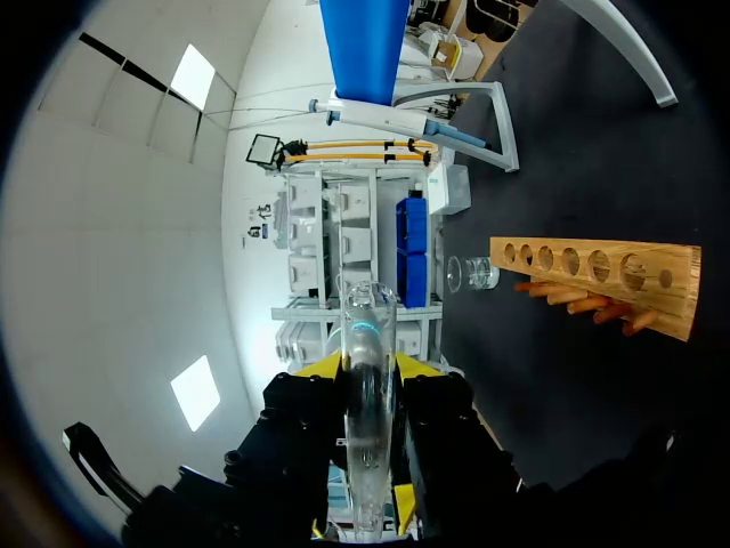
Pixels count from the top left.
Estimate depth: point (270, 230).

2344 mm

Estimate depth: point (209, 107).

1729 mm

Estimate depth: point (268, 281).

2409 mm

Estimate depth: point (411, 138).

1803 mm

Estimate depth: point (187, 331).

1699 mm

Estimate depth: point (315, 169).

1757 mm

